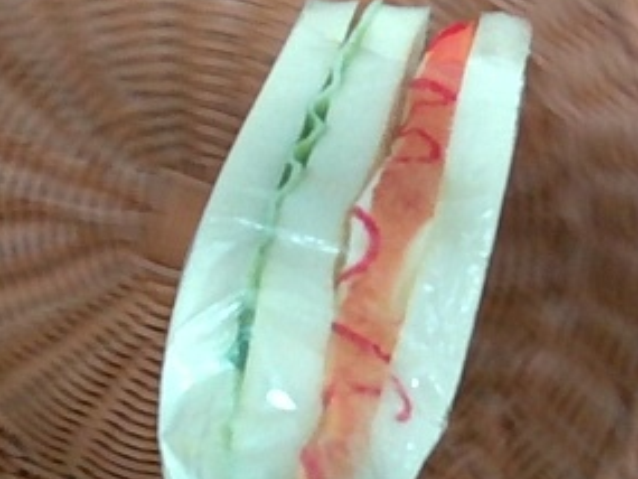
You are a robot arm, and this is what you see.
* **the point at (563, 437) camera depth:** 25.2 cm
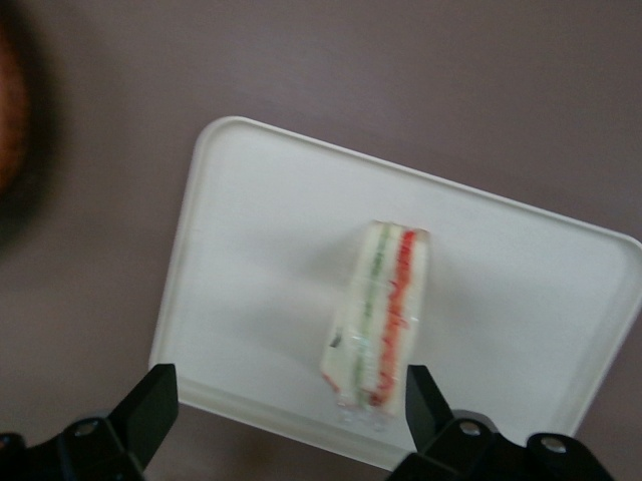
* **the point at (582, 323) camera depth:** 32.5 cm
